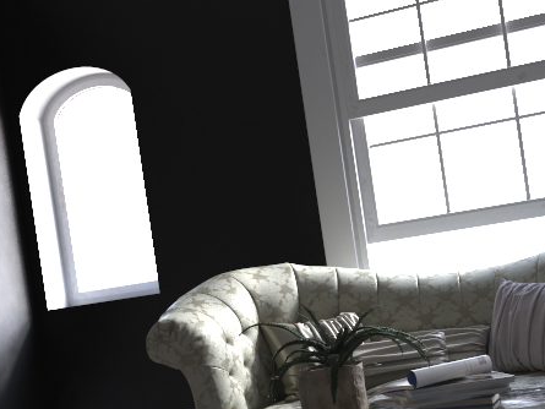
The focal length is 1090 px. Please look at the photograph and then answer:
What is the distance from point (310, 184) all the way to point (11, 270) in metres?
2.01

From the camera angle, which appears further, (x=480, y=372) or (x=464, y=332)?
(x=464, y=332)

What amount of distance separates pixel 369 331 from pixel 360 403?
0.22 metres

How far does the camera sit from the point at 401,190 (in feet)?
20.9

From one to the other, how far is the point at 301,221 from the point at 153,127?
3.72 ft

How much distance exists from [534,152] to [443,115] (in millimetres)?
531

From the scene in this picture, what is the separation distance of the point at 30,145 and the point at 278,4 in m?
1.92

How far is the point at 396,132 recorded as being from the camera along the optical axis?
6.40m

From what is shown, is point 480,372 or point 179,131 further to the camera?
point 179,131

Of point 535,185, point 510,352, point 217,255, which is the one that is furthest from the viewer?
point 217,255

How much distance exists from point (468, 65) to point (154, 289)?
2.45 metres

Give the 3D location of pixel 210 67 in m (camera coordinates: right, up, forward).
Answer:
(-0.39, 0.83, 6.79)

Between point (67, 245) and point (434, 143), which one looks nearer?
point (434, 143)

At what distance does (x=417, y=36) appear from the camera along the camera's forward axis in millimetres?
6322

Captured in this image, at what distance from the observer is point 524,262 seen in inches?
222

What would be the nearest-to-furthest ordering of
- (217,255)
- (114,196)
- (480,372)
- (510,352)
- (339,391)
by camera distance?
1. (339,391)
2. (480,372)
3. (510,352)
4. (217,255)
5. (114,196)

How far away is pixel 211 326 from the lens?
514 centimetres

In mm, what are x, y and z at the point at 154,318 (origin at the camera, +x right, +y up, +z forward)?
(-744, -724, 6856)

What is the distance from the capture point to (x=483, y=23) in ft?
20.4

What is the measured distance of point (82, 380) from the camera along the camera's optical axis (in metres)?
7.00

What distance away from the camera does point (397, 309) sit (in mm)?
5673

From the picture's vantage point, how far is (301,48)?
6.46 m

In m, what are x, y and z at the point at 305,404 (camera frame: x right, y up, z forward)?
(0.10, -0.58, 3.13)
